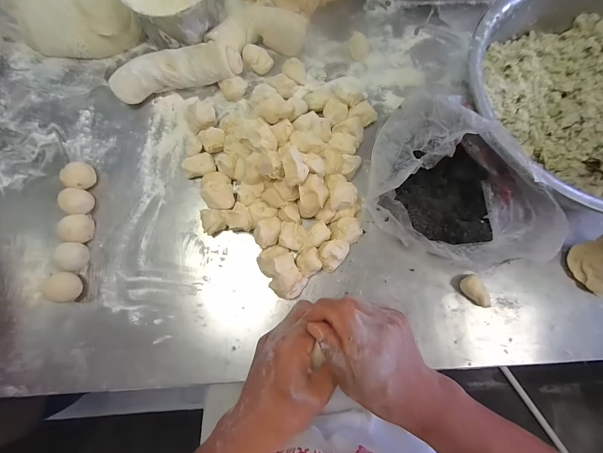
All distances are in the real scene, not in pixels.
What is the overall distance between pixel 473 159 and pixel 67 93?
70.2cm

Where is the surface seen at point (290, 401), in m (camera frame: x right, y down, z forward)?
(-0.010, 0.157, 0.258)

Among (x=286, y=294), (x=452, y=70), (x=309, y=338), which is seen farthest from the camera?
(x=452, y=70)

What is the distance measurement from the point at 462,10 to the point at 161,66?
58.6cm

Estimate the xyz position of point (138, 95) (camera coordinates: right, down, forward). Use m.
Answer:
(-0.280, -0.225, 0.494)

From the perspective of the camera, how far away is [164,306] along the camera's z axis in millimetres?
441

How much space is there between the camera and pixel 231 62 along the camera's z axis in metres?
0.484

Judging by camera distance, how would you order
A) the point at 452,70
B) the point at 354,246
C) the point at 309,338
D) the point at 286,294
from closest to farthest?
the point at 309,338, the point at 286,294, the point at 354,246, the point at 452,70

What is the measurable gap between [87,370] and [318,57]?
0.644 meters

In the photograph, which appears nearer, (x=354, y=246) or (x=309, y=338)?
(x=309, y=338)

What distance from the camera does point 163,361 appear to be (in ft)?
1.389

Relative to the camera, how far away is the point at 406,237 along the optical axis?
16.62 inches

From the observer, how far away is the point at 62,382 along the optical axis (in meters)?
0.410

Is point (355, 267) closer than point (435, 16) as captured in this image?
Yes

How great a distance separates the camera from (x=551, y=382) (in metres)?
1.250

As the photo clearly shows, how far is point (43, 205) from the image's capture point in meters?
0.472

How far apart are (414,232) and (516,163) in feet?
0.490

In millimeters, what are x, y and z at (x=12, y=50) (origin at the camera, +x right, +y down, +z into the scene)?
(-546, -332, 543)

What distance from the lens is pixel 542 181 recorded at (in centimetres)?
34.8

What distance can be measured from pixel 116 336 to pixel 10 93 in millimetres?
484

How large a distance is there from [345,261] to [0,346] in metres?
0.530

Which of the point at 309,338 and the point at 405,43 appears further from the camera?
the point at 405,43

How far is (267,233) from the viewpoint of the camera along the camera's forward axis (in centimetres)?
42.8
